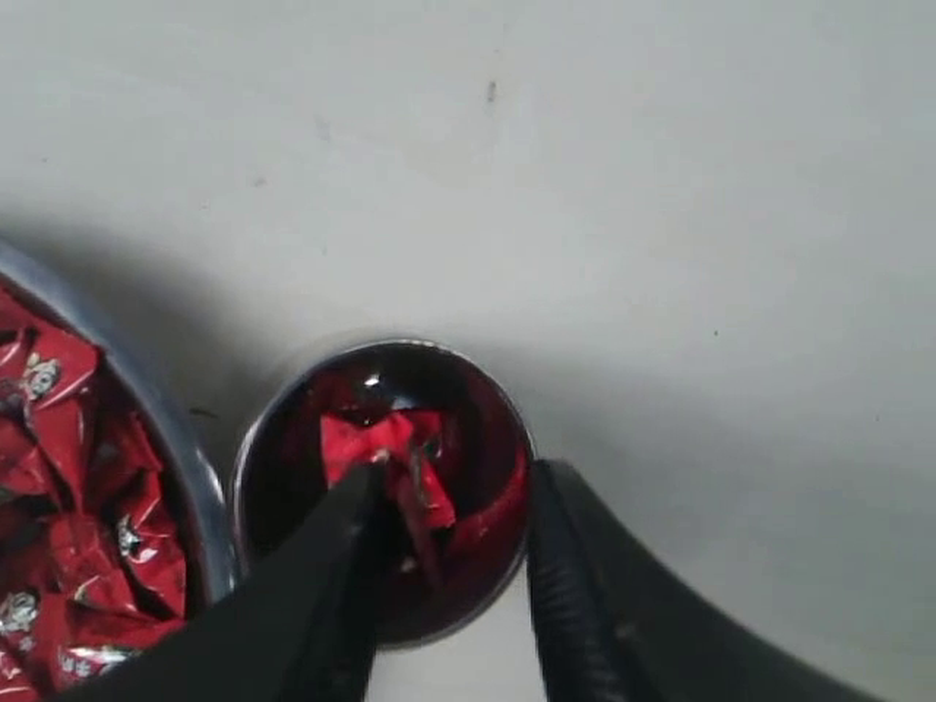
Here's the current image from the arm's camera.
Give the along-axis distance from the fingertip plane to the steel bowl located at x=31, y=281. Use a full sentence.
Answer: Along where the gripper points, the separation between its tips and the steel bowl located at x=31, y=281 is 7.1 centimeters.
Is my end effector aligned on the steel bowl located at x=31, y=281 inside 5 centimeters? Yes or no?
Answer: no
